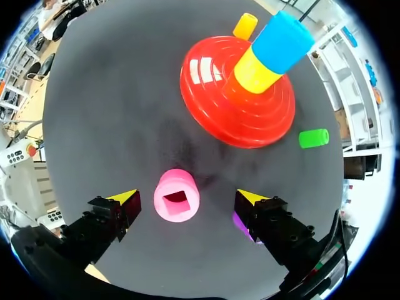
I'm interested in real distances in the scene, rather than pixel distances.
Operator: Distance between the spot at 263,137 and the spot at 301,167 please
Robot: That's roughly 11.8cm.
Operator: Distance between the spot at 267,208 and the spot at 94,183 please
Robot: That's roughly 18.4cm.
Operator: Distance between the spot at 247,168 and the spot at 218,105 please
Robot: That's roughly 8.3cm.
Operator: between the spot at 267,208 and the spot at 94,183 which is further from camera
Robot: The spot at 94,183 is deeper.
